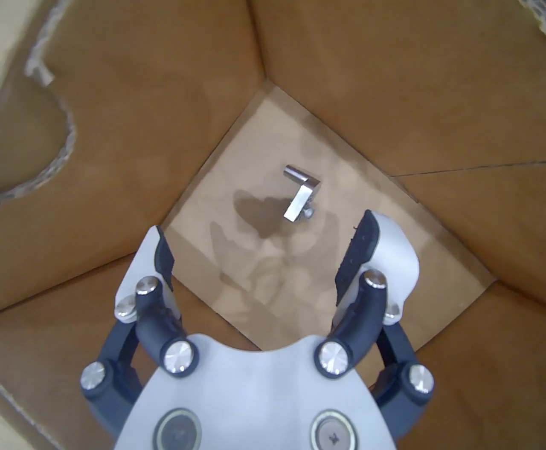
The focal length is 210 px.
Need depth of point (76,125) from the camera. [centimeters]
7.6 centimeters
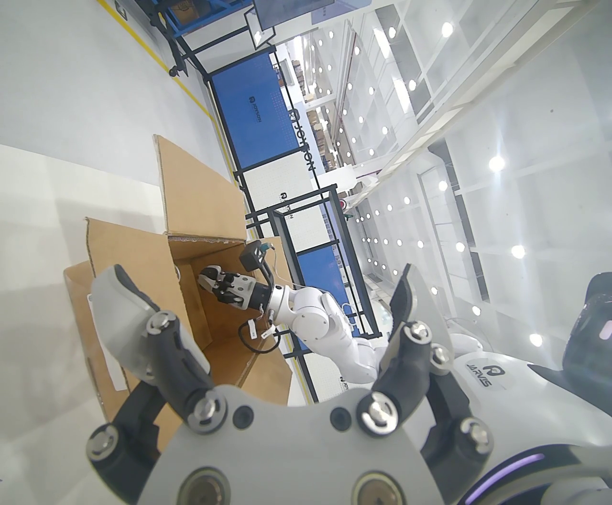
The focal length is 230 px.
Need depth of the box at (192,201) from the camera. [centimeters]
32.3 centimeters
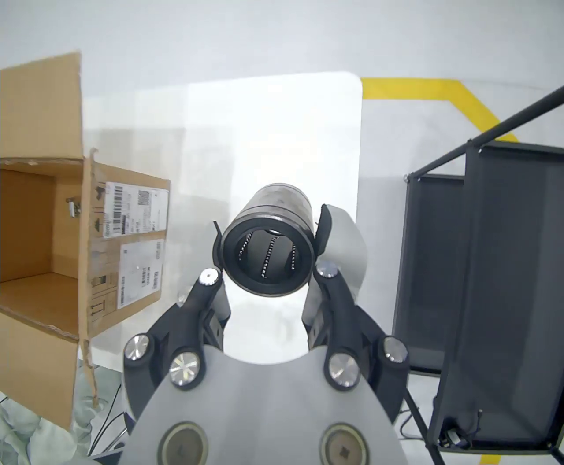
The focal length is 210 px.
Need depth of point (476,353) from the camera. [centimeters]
45.8 centimeters
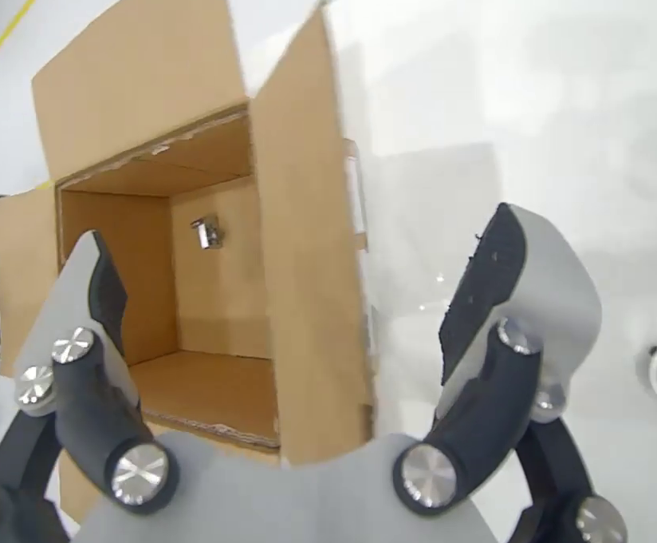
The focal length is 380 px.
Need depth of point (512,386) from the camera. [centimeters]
7.5 centimeters
